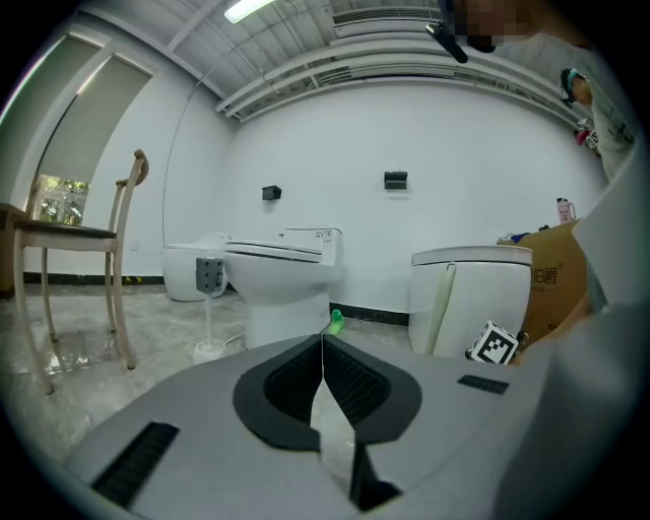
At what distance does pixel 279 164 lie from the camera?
142.1 centimetres

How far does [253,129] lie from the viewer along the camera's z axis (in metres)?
1.634

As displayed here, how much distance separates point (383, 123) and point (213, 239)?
1932 millimetres

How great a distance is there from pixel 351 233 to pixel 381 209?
0.944ft

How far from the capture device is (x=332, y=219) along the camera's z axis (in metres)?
1.212

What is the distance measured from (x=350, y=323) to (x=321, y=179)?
3.956ft

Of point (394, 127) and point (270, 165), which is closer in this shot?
point (394, 127)

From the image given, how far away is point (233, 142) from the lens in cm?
174.3

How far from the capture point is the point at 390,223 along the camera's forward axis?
1061 mm

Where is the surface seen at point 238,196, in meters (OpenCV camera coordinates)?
(-1.029, -0.778, 1.599)

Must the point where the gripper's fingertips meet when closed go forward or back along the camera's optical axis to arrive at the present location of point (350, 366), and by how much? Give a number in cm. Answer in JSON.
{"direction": "back", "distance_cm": 3.2}

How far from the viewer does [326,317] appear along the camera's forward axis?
0.964m

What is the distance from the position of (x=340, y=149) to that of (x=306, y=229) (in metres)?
0.880

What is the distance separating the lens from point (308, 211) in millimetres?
1290

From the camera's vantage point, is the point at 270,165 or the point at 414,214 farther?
the point at 270,165

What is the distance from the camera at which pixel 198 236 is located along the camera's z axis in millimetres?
1564

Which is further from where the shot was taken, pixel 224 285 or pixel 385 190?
pixel 224 285

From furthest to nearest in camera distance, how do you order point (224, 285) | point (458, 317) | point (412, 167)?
point (224, 285), point (412, 167), point (458, 317)

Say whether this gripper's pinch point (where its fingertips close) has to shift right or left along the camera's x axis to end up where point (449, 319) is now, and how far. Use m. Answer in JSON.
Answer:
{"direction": "right", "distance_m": 0.373}

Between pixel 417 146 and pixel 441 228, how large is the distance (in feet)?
2.371

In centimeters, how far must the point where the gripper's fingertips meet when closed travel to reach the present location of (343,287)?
107.7

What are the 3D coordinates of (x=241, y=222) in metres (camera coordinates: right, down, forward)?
(-0.933, -0.435, 1.560)

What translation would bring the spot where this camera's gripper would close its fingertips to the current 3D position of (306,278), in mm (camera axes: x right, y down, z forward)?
(-83, 15, 501)

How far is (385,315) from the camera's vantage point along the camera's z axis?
40.84 inches

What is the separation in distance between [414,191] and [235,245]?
1.215 metres

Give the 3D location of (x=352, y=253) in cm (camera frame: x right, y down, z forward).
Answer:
(21.4, -6.4, 115.1)

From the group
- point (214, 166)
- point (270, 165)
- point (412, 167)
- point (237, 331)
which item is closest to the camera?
point (237, 331)
